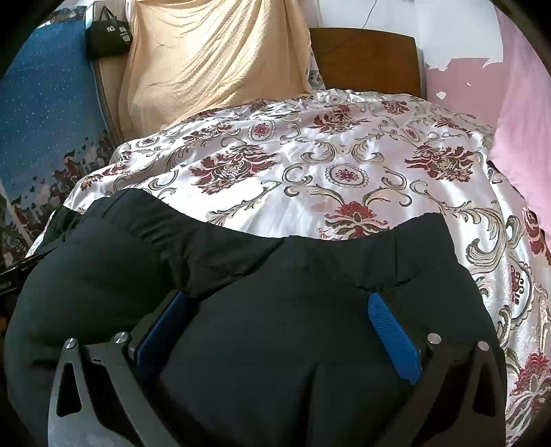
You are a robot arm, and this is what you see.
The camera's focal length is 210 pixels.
**What's the camera depth reading for point [300, 130]?**
I'd estimate 463mm.

**What's the camera depth reading for point [252, 300]?**
I'd estimate 108mm.

**What's the camera depth reading for point [326, 94]?**
I'd estimate 924mm.

